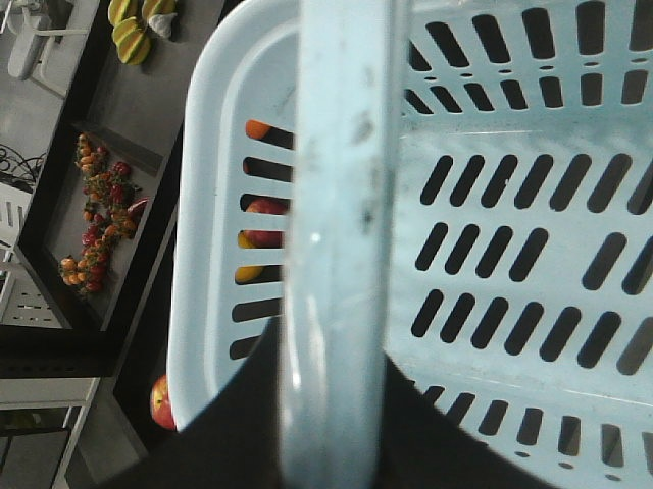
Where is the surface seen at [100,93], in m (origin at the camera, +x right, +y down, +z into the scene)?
(-0.646, -0.391, 1.525)

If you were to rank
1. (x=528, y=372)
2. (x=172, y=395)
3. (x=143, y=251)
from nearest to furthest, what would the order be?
(x=172, y=395) < (x=528, y=372) < (x=143, y=251)

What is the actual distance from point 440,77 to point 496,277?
0.120 m

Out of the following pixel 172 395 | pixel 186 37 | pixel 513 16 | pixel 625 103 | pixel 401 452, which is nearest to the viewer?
pixel 401 452

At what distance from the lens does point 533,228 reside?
11.05 inches

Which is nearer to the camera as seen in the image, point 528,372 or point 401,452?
point 401,452

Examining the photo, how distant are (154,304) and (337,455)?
0.966 m

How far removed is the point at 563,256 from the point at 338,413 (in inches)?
9.47

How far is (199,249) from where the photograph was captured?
0.220 metres

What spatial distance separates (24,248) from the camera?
1.537 m

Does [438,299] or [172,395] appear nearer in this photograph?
[172,395]

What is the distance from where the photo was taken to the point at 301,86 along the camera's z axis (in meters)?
0.075

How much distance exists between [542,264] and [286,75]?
0.171 m

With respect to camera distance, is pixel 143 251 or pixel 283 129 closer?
pixel 283 129

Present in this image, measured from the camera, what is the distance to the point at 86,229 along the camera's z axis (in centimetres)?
139.1

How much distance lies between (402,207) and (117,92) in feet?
4.330

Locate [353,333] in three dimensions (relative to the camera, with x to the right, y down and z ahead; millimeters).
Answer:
(5, 16, 71)

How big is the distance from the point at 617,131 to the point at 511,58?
87 millimetres

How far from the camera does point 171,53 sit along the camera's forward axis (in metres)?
1.252

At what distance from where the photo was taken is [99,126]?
144.9cm

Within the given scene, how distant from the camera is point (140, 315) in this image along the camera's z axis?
3.169ft

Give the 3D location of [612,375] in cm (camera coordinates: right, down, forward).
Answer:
(14.9, 7.7, 25.6)

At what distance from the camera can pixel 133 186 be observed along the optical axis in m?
1.251
